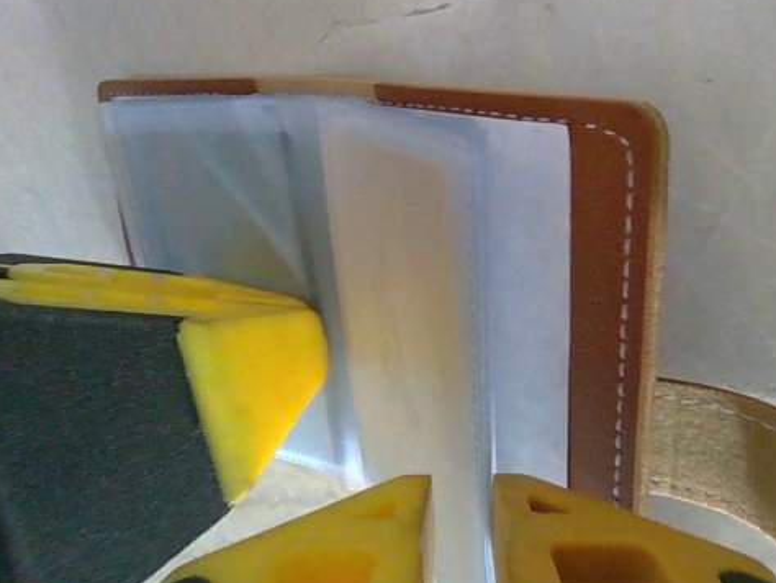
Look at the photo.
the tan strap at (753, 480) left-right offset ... 5.3 cm to the right.
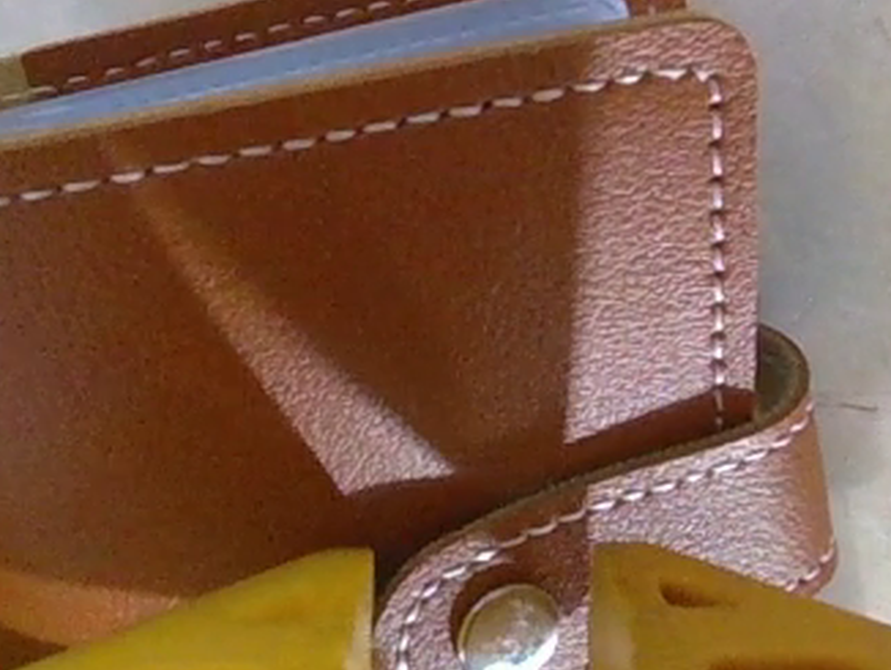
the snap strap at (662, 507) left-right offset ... 1.5 cm to the right.
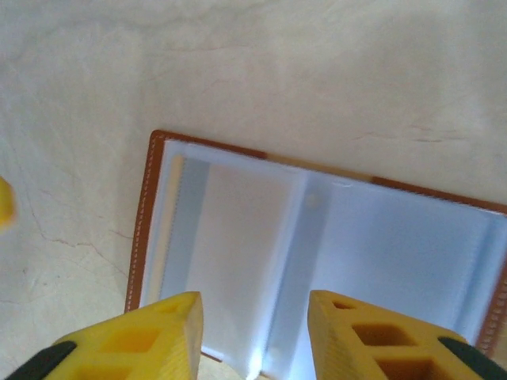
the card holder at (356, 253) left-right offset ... 4.1 cm to the right.
